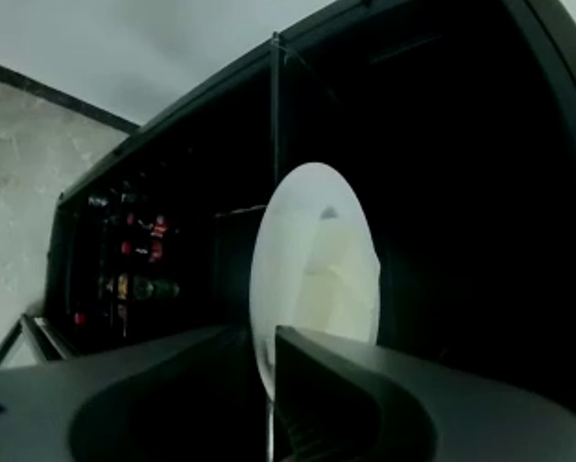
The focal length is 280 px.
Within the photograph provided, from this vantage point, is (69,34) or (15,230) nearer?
(69,34)

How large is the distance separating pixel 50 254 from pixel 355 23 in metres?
0.85

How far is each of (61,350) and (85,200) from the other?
1.088 ft

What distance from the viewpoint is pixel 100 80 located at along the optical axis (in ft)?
1.89

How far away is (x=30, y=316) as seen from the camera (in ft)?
1.87

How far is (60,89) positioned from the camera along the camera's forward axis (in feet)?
1.91

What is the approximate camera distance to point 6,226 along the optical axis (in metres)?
0.54

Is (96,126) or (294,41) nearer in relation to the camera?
(294,41)

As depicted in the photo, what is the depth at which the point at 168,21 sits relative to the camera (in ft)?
1.45

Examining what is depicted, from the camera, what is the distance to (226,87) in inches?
9.09

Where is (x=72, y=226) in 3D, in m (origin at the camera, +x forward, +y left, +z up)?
(0.631, 0.579, -0.001)

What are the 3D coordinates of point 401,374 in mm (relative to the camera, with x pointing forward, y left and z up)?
(62, -27, -34)

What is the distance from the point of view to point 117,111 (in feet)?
2.32

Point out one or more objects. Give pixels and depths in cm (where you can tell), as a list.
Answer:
- plate [314,270]
- control panel [130,250]: 58.4 cm

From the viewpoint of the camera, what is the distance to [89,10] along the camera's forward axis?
0.38 m

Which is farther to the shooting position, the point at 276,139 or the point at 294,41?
the point at 294,41

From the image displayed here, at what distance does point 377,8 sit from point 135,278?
1.978 ft

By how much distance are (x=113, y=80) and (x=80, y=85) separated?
0.374 ft
